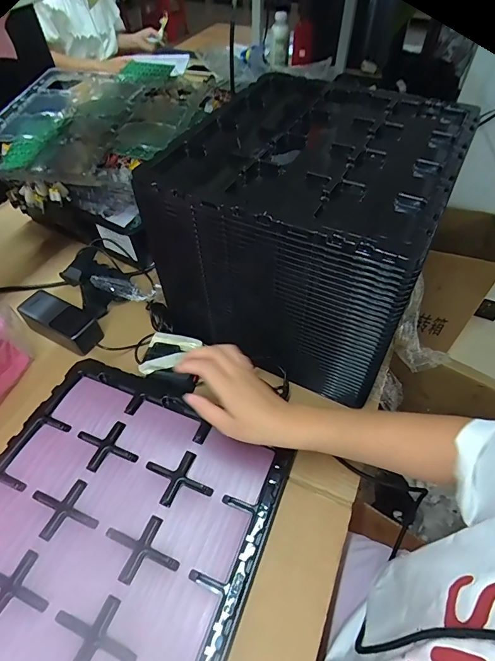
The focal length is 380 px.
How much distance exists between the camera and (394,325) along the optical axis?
16.18 inches

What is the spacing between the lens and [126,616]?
38.3 cm

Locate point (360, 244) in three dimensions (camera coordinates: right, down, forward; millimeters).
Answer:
(105, -80, 357)

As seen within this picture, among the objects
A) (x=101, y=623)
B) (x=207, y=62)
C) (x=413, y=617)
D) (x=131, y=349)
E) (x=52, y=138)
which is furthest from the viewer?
(x=207, y=62)

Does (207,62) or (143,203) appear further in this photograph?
(207,62)

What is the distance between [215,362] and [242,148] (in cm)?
47.8

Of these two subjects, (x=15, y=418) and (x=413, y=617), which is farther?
(x=15, y=418)

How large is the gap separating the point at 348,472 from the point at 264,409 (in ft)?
0.519

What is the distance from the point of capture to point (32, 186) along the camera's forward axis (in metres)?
0.670

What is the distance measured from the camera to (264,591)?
42.3cm

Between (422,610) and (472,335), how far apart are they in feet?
5.247

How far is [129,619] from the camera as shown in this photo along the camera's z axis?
0.382 m

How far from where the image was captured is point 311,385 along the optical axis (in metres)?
0.557

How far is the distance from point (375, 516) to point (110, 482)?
0.508m

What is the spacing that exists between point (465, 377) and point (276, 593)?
0.685 metres

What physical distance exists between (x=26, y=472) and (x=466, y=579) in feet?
1.557

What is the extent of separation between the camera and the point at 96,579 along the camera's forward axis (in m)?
0.402

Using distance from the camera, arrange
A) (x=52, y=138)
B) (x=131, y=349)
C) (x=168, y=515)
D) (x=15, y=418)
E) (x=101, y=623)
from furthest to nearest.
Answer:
(x=52, y=138) → (x=131, y=349) → (x=15, y=418) → (x=168, y=515) → (x=101, y=623)

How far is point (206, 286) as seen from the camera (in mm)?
522

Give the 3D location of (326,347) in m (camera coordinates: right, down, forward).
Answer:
(0.100, 0.021, 0.486)

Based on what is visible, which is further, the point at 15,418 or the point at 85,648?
the point at 15,418

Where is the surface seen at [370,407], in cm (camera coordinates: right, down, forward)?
(18.0, 11.2, 56.1)

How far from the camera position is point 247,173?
463 millimetres
